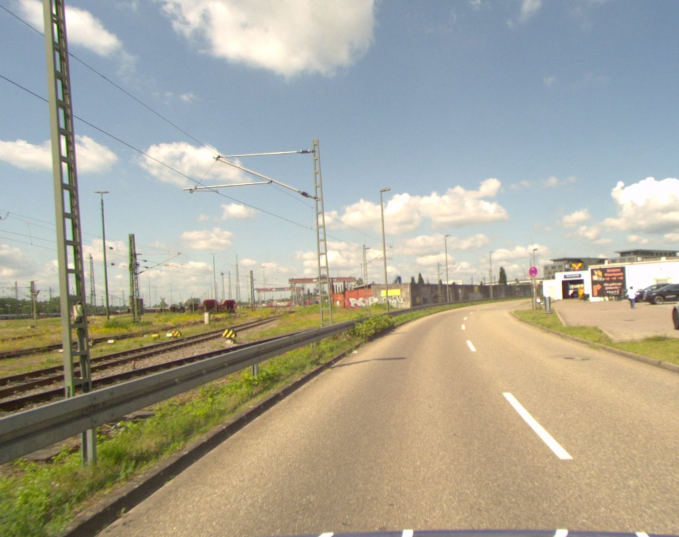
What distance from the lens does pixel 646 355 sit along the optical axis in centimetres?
974

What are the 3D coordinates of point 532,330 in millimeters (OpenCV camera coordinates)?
(8943, 2844, 19710)

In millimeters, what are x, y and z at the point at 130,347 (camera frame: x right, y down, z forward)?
(-9941, 3974, 23911)

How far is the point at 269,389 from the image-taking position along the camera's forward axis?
26.6 ft

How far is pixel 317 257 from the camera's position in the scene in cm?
1701

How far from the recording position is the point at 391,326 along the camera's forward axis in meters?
21.4

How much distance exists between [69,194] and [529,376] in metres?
8.46

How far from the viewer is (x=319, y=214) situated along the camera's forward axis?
16.9m

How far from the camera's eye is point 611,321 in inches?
852

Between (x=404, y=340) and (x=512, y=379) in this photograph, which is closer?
(x=512, y=379)

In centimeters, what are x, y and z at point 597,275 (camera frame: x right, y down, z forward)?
(3218, 81, 5228)

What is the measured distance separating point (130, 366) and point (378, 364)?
31.1ft

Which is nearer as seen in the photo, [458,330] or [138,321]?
[458,330]

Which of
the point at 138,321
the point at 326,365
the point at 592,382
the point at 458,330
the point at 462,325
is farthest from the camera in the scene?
the point at 138,321

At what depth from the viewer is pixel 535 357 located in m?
11.2

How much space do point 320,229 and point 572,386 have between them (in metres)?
11.3

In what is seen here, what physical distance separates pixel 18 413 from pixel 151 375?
398 cm

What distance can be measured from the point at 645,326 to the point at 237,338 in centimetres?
2102

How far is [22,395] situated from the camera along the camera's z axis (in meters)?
11.8

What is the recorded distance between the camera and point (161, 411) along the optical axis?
5.13m

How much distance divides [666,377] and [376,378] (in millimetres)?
5738

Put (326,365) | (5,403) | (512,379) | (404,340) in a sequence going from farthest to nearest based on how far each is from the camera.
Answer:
(404,340) → (5,403) → (326,365) → (512,379)

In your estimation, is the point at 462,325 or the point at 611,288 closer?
the point at 462,325
